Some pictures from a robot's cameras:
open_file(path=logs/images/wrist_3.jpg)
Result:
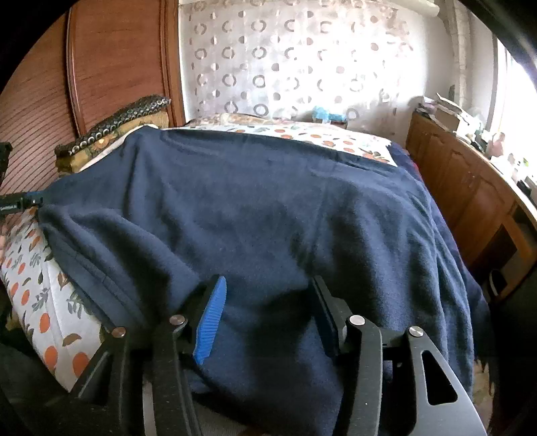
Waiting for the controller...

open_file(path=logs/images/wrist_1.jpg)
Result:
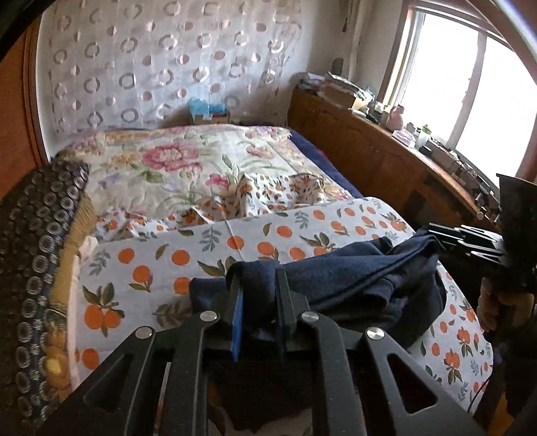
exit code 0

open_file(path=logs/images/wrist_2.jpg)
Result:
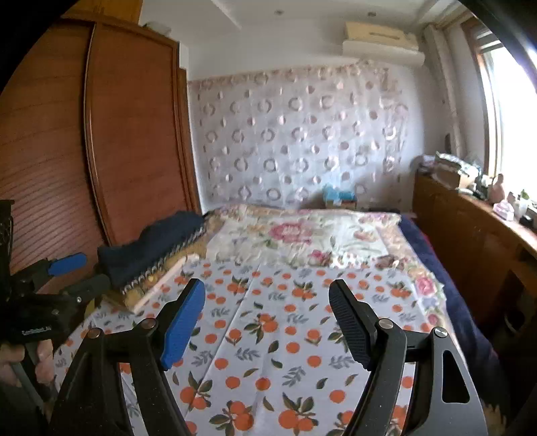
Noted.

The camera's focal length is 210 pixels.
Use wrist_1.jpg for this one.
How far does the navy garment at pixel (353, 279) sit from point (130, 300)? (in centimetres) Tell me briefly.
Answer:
I get 20.2cm.
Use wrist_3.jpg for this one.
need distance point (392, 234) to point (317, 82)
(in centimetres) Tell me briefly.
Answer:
Just about 205.4cm.
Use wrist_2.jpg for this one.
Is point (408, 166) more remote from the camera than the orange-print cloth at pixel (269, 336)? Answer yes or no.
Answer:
yes
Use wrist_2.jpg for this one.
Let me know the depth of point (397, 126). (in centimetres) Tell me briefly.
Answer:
I'd estimate 158.2cm.
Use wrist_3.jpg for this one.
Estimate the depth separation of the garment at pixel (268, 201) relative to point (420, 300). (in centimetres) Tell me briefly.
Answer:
The garment at pixel (268, 201) sits 7.4cm further back.
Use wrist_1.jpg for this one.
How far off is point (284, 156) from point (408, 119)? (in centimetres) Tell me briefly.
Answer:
I get 120.5cm.
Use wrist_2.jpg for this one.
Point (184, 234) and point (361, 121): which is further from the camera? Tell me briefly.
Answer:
That would be point (361, 121).
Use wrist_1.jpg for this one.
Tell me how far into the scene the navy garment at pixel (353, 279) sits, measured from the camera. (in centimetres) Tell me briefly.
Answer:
I'd say 16.1cm.
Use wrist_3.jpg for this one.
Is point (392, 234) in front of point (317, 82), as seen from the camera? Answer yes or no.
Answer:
yes
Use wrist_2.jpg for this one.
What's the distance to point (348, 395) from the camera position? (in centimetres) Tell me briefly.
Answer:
It's about 19.6cm away.
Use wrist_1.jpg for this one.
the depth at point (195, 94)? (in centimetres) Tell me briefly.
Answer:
Roughly 152.6cm.
